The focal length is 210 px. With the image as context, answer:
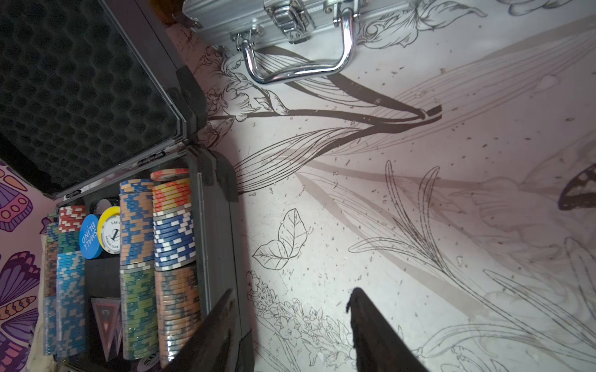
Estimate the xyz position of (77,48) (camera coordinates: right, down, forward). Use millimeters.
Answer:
(-198, -115, 191)

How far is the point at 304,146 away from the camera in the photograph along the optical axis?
7.50 inches

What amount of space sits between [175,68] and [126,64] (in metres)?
0.054

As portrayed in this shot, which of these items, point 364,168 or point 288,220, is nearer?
point 364,168

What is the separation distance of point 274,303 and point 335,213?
9.9 cm

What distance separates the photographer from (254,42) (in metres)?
0.198

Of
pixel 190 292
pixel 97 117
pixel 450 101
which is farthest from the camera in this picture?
pixel 97 117

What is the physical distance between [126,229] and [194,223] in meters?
0.072

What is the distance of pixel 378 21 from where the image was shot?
167 millimetres

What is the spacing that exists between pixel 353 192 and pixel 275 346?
0.489ft

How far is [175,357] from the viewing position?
0.061m

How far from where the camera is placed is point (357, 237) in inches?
6.48

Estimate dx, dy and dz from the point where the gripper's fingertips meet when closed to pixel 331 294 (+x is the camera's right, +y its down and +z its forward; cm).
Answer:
(3.1, 3.4, 7.6)

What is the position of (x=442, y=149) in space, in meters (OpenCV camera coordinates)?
(0.102, -0.021, 0.143)

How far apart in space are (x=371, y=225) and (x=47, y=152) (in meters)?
0.425

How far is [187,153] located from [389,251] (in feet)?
0.597

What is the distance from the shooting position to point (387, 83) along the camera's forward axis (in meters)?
0.161

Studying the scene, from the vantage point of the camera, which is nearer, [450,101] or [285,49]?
[450,101]

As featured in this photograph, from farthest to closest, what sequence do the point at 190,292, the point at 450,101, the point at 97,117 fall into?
the point at 97,117 → the point at 190,292 → the point at 450,101

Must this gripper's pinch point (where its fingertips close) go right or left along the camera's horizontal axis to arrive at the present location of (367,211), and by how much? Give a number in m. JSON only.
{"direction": "right", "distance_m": 0.058}

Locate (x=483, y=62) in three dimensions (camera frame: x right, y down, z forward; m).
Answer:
(0.124, -0.073, 0.136)

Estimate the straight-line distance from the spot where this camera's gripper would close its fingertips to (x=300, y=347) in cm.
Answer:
11.9

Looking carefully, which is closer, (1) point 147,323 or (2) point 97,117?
(1) point 147,323

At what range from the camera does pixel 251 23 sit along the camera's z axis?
0.185m

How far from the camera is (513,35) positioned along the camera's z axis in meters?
0.130

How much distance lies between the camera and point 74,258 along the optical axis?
0.842ft

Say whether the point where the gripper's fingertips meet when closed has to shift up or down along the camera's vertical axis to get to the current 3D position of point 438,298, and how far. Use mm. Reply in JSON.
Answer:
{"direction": "down", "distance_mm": 21}
